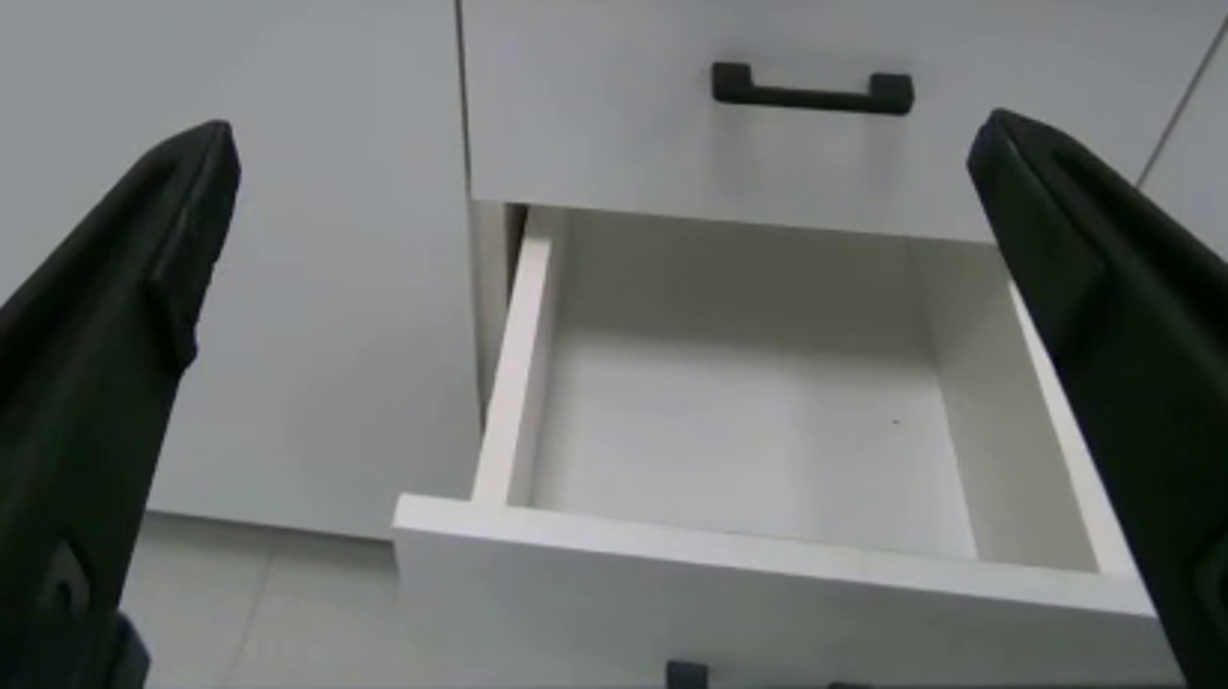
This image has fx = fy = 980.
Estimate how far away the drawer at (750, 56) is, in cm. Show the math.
Real size: about 37.1 cm
Edges: (463, 41), (1186, 80)
Size in pixels = sqrt((1186 - 463)^2 + (80 - 41)^2) = 724 px
Depth = focal length * real size / size in pixels = 980 * 37.1 / 724 = 50.2 cm
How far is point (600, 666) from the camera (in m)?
0.50
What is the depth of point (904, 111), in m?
0.50
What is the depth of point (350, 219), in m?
0.62
